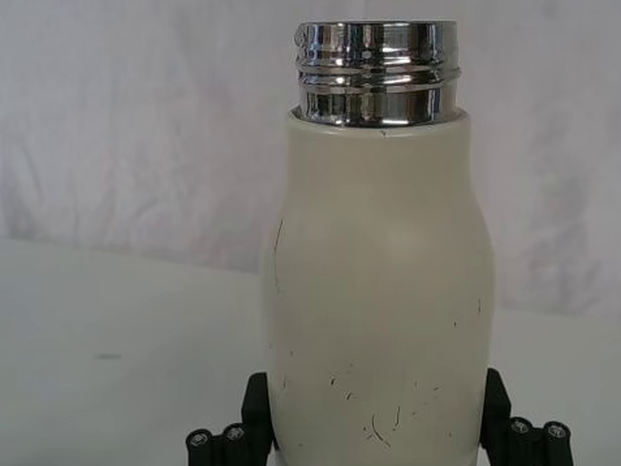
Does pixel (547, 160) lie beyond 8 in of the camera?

yes

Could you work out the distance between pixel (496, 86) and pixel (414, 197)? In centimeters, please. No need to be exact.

They're about 37 cm apart.

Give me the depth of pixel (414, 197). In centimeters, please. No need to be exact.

Around 12 cm.

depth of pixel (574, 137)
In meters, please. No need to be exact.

Close to 0.43 m.

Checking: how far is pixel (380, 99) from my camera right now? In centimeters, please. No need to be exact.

The camera is 11 cm from pixel (380, 99).

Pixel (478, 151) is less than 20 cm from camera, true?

no

